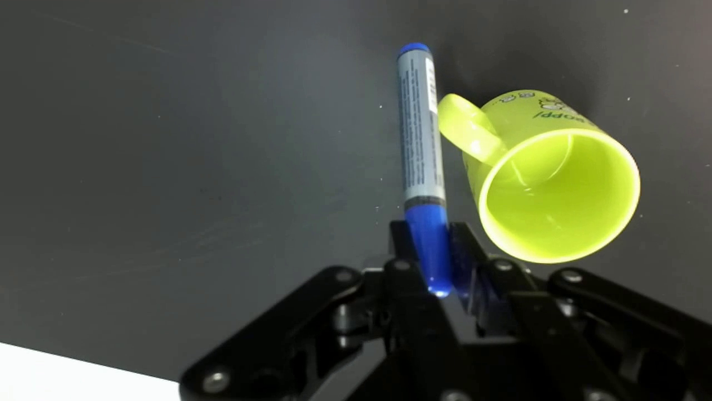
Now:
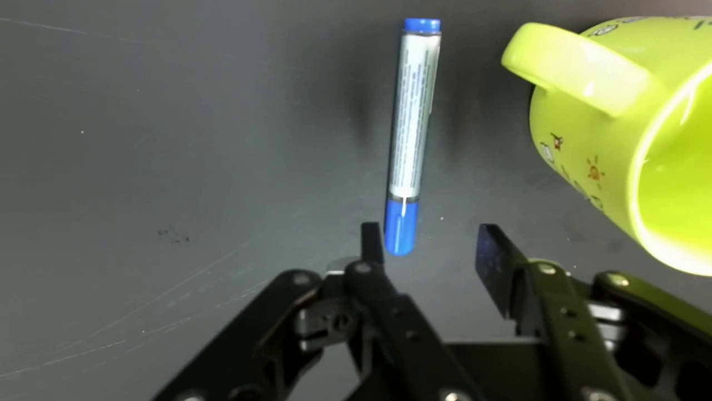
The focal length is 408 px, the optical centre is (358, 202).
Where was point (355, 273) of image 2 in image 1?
on the gripper
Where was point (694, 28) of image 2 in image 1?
[533, 117]
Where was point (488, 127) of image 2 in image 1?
hidden
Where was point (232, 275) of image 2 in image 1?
[248, 228]
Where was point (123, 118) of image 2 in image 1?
[189, 111]
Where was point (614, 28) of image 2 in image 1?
[511, 102]
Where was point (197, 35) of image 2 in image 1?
[246, 65]
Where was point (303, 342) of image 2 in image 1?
on the gripper
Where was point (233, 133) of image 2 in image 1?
[262, 131]
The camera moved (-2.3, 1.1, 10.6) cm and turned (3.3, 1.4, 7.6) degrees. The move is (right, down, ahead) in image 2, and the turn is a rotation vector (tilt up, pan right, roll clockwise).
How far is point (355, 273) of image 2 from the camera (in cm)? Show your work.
Match in image 1: it moves with the camera, so can't triangulate
Estimated depth ≈ 12.2 cm
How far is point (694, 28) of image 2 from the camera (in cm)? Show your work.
Match in image 1: (533, 117)
Lens distortion: small
Corrected for the turn = (533, 117) rotated by (-3.3, -1.4, -7.6) degrees = (508, 121)
Disparity in x = 508 - 694 = -186 px
Pixels from centre = 508 - 358 = 150 px
Depth = (focal length · move right - pixels from centre · move ahead) / disparity = (408 · (-2.3) - 150 · 10.6) / (-186) = (-938.4 - 1590) / (-186) = -2528.4 / (-186) = 13.6 cm
